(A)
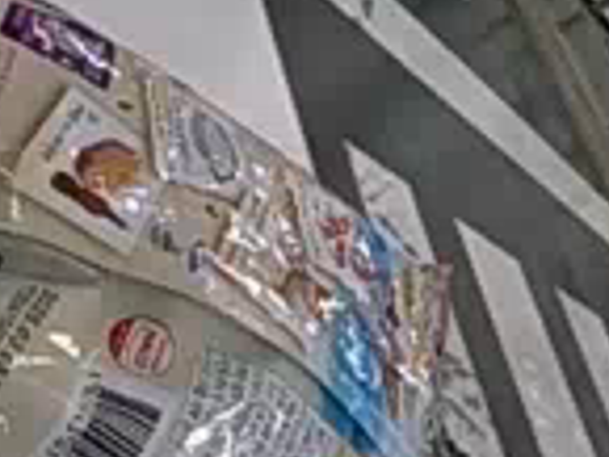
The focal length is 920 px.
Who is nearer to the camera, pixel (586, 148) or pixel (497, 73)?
Pixel (497, 73)
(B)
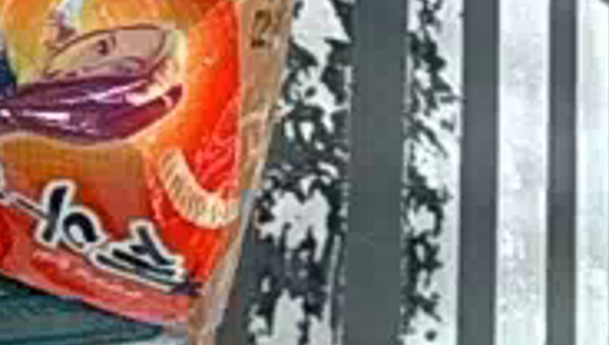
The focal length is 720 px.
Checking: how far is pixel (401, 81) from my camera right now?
About 241 centimetres
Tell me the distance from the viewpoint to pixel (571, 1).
About 370 centimetres
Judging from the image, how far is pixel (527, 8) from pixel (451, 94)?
About 84 centimetres
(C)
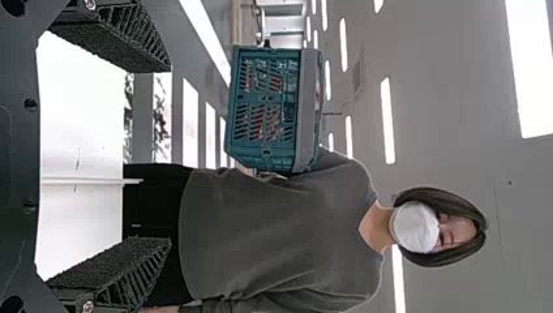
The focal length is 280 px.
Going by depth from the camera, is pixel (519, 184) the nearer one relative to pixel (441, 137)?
Yep
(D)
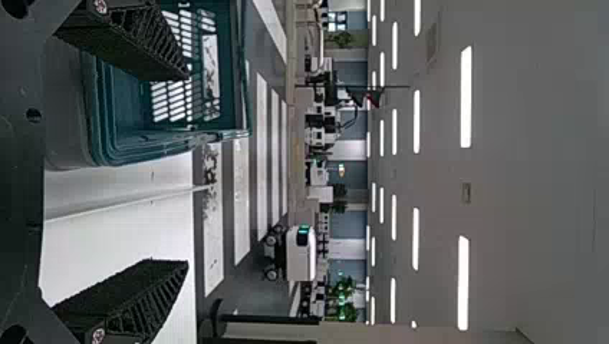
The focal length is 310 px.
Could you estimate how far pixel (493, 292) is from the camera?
About 325 centimetres
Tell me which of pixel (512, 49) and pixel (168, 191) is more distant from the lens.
Pixel (512, 49)
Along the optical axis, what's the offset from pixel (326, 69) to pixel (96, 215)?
About -881 centimetres
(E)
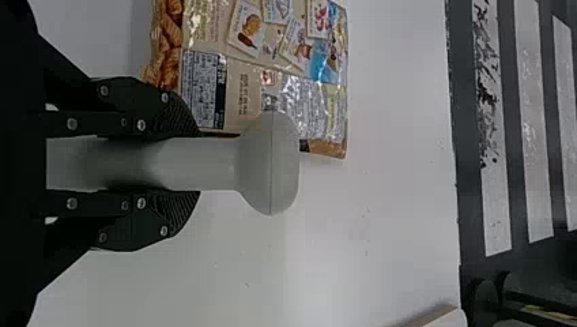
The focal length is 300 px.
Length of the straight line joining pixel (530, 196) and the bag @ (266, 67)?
About 305 centimetres
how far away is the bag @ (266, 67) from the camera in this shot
About 26 centimetres
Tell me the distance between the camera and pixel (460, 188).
About 191 centimetres
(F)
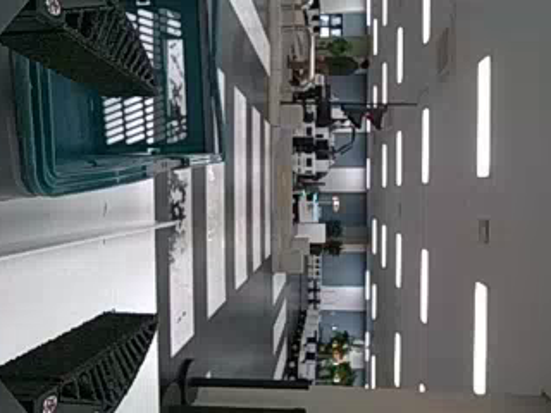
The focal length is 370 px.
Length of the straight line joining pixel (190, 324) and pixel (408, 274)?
About 573 centimetres
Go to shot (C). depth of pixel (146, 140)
About 229 centimetres
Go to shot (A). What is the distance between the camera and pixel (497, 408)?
About 289 centimetres
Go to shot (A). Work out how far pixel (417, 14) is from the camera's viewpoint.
About 470 centimetres
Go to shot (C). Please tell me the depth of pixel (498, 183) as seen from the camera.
About 210 centimetres
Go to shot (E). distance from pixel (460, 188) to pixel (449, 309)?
About 169 centimetres
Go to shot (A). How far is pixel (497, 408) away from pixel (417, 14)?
About 242 centimetres
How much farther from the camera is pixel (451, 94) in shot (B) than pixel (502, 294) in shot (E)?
62 centimetres
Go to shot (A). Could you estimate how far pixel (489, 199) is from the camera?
About 405 centimetres
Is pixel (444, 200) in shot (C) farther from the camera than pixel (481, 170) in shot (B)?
Nope
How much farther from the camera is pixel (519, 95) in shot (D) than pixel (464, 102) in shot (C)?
39 centimetres
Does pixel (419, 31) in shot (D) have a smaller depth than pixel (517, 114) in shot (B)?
Nope
